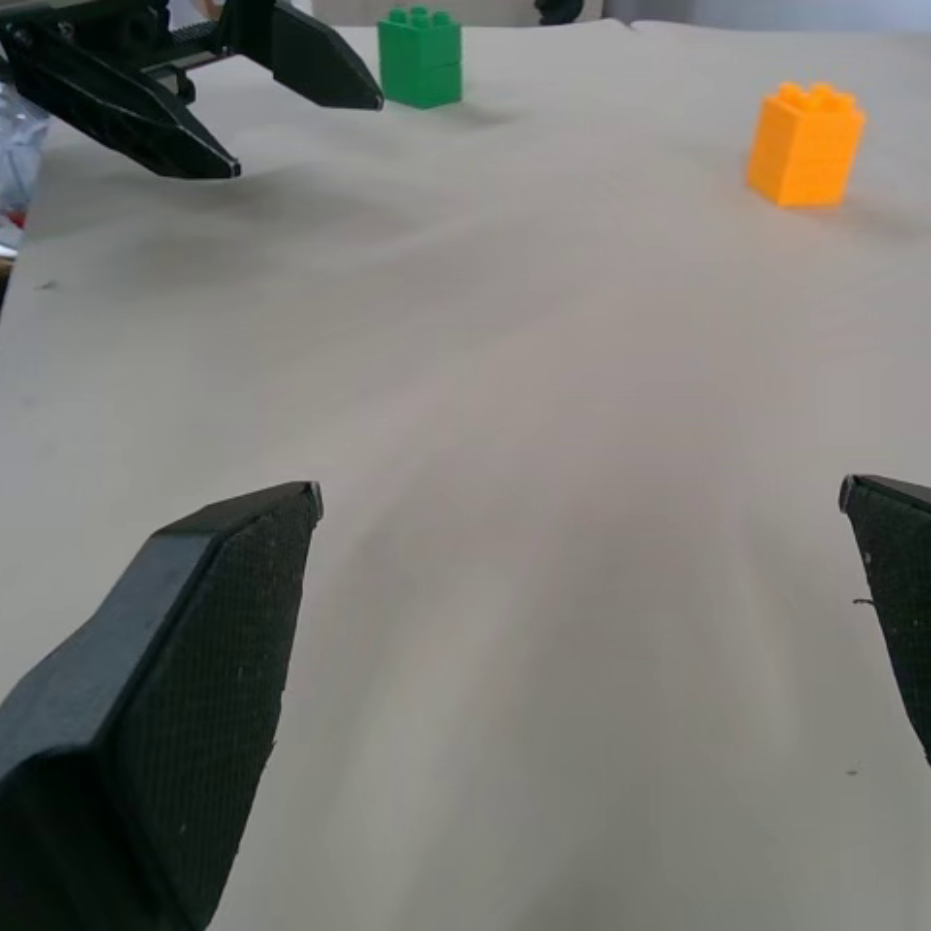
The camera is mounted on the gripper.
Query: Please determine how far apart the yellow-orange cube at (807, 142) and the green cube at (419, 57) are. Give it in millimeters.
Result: The distance is about 206 mm.
